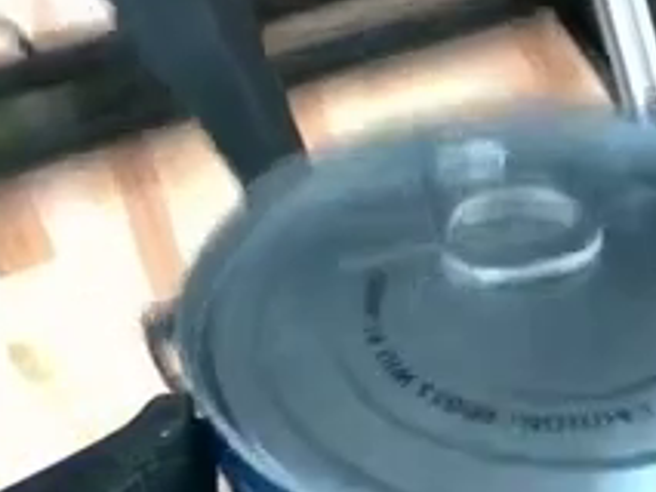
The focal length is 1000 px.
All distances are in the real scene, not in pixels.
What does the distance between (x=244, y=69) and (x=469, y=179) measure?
1.74 inches

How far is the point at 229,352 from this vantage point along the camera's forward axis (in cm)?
10.0

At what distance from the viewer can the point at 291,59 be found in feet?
1.798

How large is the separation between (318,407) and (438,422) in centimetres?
1.1

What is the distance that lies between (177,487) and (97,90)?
1.537 feet

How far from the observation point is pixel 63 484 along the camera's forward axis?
8.5 centimetres

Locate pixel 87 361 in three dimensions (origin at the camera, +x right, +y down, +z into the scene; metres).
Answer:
(-0.105, 0.052, 0.465)

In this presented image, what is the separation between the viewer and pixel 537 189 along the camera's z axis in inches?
4.32

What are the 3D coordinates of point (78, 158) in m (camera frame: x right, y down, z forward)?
(-0.126, -0.045, 0.540)

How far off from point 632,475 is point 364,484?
0.023 metres

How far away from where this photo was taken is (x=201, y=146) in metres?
0.533

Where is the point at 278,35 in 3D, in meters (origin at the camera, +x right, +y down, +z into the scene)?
(-0.025, -0.116, 0.564)

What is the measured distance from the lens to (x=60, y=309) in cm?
48.5

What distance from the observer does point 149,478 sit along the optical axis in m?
0.089

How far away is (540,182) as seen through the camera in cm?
11.3

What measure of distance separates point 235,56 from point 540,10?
1.473 ft

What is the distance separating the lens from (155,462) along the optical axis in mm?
91
